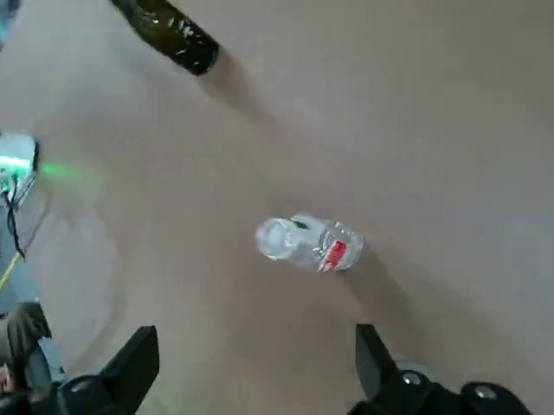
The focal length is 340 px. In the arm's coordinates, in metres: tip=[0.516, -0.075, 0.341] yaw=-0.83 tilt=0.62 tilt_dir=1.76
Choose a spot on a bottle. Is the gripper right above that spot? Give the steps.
Bottle: at (322, 245)
Spot straight below the gripper: (405, 290)
Gap right in the image: about -0.060 m
Gap up in the image: about 0.054 m
Image right, in the arm's axes = (cos(yaw), sin(yaw)) = (cos(-0.83), sin(-0.83)) = (0.675, -0.738)
Image up, in the arm's axes = (-sin(yaw), cos(yaw)) = (0.738, 0.675)
Move = gap right * image right + gap up * image up = -0.060 * (0.675, -0.738) + 0.054 * (0.738, 0.675) = (-0.001, 0.081) m
Target = tip + move = (0.516, -0.075) + (-0.001, 0.081) = (0.515, 0.006) m
Distance to move = sqrt((-0.001)^2 + 0.081^2) = 0.081 m
Lined up (within 0.02 m)? 0.081 >= 0.02, so no
